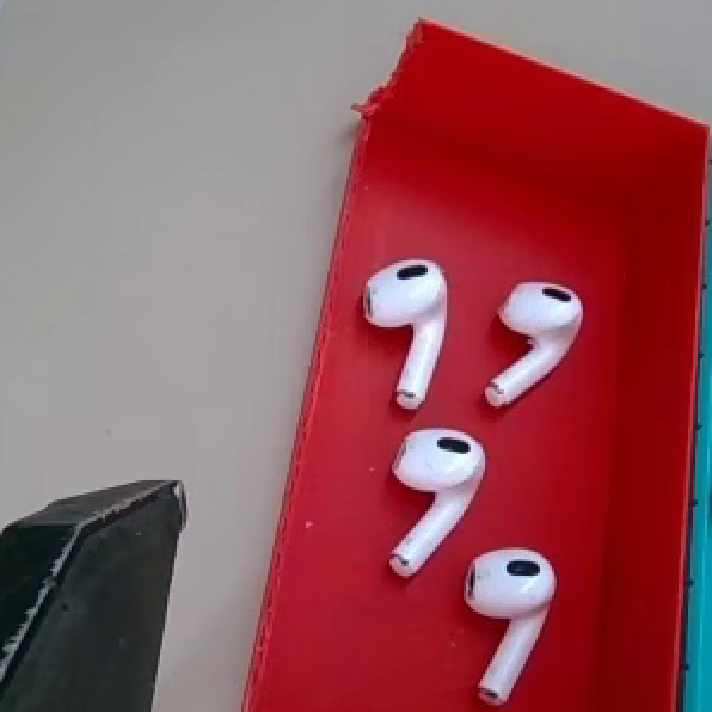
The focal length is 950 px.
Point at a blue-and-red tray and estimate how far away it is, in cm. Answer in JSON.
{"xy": [617, 247], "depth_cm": 23.5}
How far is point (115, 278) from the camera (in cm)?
19.5
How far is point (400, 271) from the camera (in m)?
0.202
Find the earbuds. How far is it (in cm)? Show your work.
Location: (462, 483)
Endpoints: (438, 428), (438, 545)
Apparent size = 545 - 428 = 117 px
True size ≈ 2.4 cm
Distance from the camera = focal length × true size / apparent size = 950 × 2.4 / 117 = 19.5 cm
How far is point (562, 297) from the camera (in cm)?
21.4
